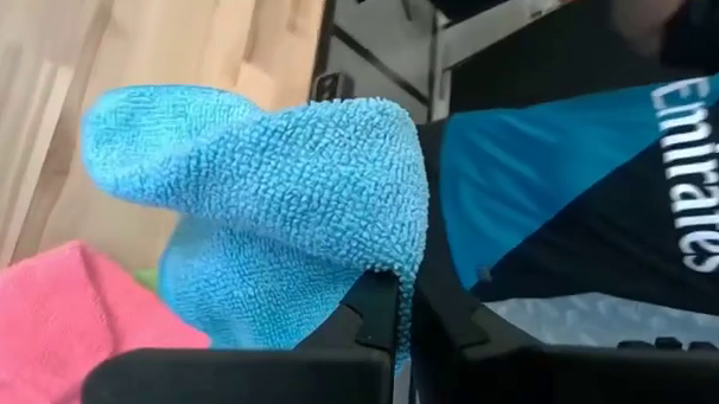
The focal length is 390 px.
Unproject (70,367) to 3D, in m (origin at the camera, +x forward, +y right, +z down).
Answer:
(0.247, -0.186, 0.107)

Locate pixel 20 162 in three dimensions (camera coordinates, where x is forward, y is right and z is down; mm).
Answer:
(277, -242, -28)

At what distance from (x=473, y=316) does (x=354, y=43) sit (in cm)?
203.5

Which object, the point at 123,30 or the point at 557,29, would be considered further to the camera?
the point at 557,29

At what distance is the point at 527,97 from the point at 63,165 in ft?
6.669

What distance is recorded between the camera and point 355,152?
9.5 centimetres

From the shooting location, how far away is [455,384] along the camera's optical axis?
0.201 ft

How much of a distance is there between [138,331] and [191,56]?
10.15 inches

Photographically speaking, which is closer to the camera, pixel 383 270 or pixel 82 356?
pixel 383 270

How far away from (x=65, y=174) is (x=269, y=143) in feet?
0.933

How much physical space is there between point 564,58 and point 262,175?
83.41 inches

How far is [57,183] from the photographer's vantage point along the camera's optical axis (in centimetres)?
29.1

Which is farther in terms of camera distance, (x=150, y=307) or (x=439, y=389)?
(x=150, y=307)

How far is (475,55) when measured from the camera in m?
2.279

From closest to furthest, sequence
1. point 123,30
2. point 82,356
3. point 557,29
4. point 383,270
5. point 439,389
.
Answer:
point 439,389 < point 383,270 < point 82,356 < point 123,30 < point 557,29

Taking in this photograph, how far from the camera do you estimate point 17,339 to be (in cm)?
23.4

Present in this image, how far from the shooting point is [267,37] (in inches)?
17.75

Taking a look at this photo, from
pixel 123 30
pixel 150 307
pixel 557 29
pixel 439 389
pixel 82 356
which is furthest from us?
pixel 557 29

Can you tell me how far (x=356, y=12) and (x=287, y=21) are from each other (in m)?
1.675

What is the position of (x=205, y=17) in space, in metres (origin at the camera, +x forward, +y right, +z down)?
(0.396, -0.157, -0.189)

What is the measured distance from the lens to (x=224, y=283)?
0.118 meters

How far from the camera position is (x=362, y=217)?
9.3cm

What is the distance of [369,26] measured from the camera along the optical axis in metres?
2.049
